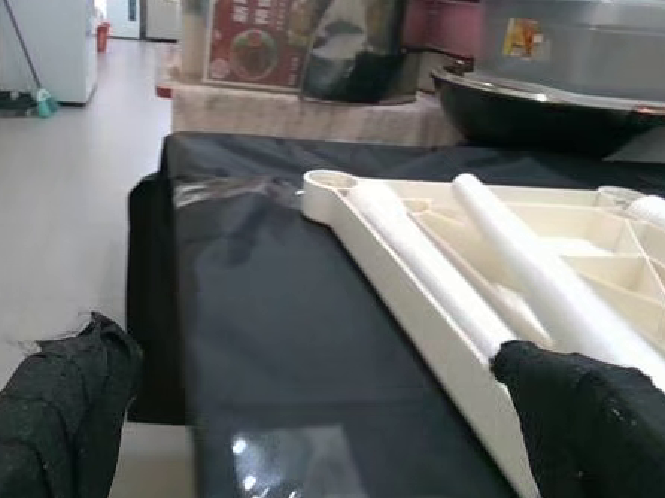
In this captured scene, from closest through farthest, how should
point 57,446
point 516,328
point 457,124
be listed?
point 57,446 → point 516,328 → point 457,124

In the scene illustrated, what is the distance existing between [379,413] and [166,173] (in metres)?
0.487

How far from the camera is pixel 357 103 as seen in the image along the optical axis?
1.199 m

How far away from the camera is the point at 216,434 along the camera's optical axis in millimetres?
297

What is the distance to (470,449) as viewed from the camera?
1.034 ft

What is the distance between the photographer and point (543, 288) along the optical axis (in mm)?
371

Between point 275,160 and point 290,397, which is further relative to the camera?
point 275,160

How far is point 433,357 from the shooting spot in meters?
0.373

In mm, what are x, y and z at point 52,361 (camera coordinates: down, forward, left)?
(15, 80, 38)

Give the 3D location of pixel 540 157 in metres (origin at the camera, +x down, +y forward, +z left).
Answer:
(-0.133, 0.917, -0.301)

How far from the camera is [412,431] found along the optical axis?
0.320 m

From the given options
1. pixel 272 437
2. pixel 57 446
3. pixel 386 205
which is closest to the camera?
pixel 57 446

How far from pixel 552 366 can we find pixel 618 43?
91.4 cm

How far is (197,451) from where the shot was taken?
289 millimetres

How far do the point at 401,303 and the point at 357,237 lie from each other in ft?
0.333

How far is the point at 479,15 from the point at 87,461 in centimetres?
119.1

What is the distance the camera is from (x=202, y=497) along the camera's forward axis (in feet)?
0.861

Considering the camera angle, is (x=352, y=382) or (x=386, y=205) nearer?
(x=352, y=382)

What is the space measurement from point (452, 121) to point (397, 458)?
0.832 meters

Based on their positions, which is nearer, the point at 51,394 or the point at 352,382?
the point at 51,394

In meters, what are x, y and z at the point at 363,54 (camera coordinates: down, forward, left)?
(-0.368, 1.175, -0.056)

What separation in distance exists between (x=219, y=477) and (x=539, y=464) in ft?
0.687

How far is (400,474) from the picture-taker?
29.0 cm
